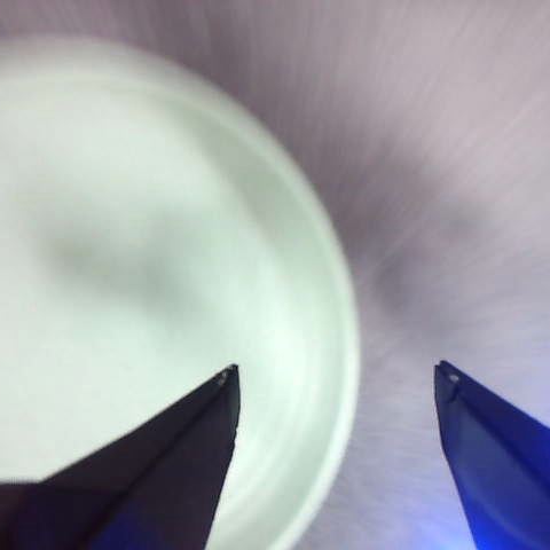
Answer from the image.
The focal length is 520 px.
How far do the fingertips need to slide left or right to match up with the green plate at pixel (x=135, y=288) (cm)? Round it.
8 left
How far forward, along the gripper's axis, is the green plate at pixel (x=135, y=288) from the tips of the jaws (cm)? Round it.
7
